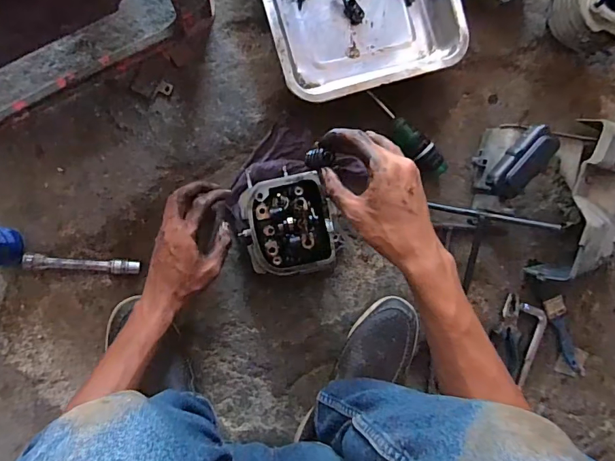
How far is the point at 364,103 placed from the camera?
620 millimetres

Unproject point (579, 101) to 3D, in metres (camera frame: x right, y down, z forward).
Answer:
(0.432, -0.205, 0.694)

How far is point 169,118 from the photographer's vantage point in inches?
23.23

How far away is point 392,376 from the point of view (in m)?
0.629

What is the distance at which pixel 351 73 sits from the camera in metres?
0.605

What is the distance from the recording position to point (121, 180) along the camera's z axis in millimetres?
595

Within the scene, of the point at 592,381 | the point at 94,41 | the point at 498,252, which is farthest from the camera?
the point at 592,381

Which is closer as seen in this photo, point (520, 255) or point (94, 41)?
point (94, 41)

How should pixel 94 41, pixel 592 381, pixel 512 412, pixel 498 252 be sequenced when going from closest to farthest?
pixel 512 412
pixel 94 41
pixel 498 252
pixel 592 381

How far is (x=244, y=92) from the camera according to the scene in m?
0.604

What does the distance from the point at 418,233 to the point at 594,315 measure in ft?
1.717

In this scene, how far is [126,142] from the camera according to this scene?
0.590 metres

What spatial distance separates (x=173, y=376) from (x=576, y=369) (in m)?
0.667

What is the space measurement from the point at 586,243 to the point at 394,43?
0.387m

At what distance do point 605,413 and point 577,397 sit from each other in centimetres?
6.7

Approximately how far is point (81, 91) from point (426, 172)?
0.499 m

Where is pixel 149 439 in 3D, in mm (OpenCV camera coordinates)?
(-77, 102, 203)

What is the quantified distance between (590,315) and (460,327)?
1.550 feet

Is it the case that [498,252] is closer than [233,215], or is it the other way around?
[233,215]

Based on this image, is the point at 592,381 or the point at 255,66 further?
the point at 592,381

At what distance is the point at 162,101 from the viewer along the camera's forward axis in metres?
0.590

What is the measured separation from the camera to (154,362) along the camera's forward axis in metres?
0.560

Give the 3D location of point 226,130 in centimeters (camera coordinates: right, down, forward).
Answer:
(-11.7, -14.4, 60.3)
